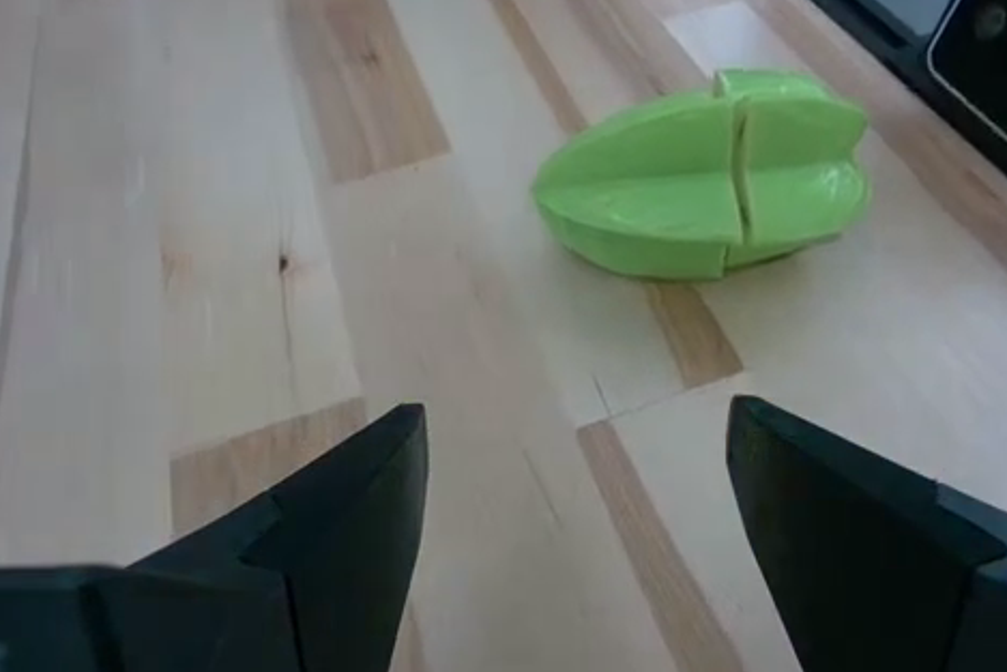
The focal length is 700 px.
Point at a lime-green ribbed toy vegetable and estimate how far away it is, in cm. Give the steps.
Position in the image: (709, 181)
Opposite edges: (558, 240), (863, 119)
Span in the image = √((863 − 558)² + (240 − 119)²) = 328 px
True span ≈ 7.6 cm
Depth = focal length × true span / span in the image = 700 × 7.6 / 328 = 16.2 cm
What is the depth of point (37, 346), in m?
0.185
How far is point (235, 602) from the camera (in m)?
0.050
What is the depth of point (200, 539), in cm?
6.4
